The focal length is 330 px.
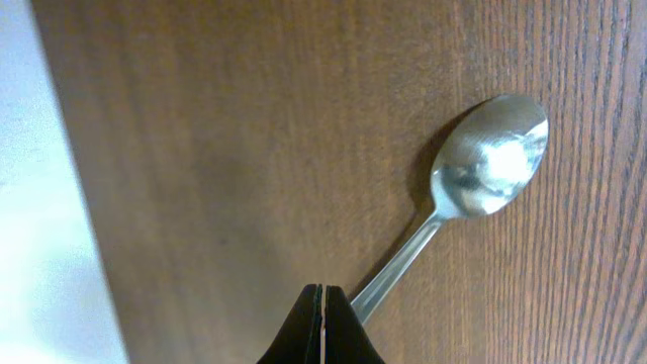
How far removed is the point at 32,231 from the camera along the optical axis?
0.273 m

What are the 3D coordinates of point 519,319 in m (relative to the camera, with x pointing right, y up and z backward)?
(0.108, -0.075, -0.176)

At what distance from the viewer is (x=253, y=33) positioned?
19.8 centimetres

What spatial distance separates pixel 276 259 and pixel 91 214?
19.7cm

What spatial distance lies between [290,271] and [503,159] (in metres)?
0.149

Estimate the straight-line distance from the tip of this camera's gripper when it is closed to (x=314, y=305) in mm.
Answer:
18

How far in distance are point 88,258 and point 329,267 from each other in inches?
9.70

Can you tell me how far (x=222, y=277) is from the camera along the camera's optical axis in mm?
253

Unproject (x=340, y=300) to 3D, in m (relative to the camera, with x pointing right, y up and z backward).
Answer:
(0.005, -0.029, -0.080)

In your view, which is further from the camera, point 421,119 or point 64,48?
point 64,48

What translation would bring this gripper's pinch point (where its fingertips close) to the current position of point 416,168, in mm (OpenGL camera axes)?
(52, 42, -84)

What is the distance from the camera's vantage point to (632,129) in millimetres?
141

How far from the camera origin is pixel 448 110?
167 mm

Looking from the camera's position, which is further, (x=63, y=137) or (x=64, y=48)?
(x=63, y=137)

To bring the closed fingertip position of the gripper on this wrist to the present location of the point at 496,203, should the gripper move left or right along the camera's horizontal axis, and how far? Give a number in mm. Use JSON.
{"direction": "right", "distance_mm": 85}

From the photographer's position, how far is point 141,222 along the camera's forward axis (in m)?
0.276

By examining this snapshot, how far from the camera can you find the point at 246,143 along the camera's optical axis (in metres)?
0.217

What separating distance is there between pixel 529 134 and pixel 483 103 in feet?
0.083

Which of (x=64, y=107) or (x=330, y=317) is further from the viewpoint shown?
(x=64, y=107)

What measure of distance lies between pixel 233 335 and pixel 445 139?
0.723 feet

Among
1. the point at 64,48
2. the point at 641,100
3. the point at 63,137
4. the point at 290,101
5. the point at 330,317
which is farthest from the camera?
the point at 63,137

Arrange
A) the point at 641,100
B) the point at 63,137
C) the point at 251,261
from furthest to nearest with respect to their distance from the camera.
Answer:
the point at 63,137, the point at 251,261, the point at 641,100

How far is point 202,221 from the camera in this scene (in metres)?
0.248

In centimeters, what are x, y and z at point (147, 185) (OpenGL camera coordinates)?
(-14.0, -0.4, -26.3)

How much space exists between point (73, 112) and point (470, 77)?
309 mm

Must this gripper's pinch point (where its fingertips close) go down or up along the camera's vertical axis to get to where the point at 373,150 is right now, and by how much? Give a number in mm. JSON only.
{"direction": "up", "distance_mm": 52}

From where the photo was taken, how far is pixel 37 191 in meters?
0.275
